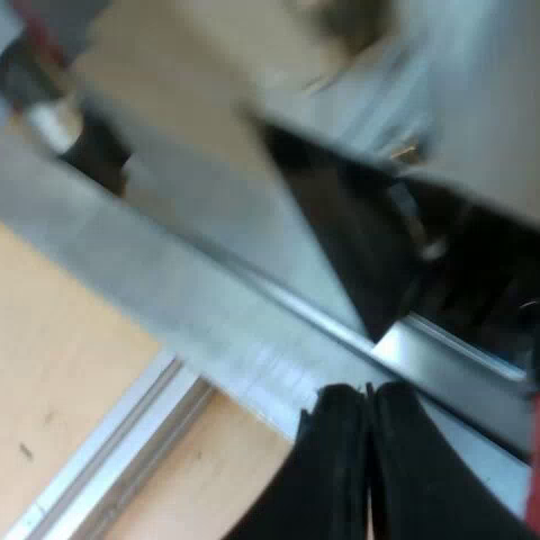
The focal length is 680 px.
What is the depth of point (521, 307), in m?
0.309
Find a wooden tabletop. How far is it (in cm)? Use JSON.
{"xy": [45, 360], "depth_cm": 40.1}
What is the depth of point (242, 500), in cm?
34.8
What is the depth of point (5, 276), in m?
0.433
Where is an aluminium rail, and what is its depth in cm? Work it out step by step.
Location: (113, 461)
Edge pixels: (84, 442), (138, 488)
Apparent size = sqrt((138 - 84)^2 + (488 - 442)^2) = 71 px
Real size: about 3.6 cm
Depth = focal length * real size / apparent size = 680 * 3.6 / 71 = 34.5 cm
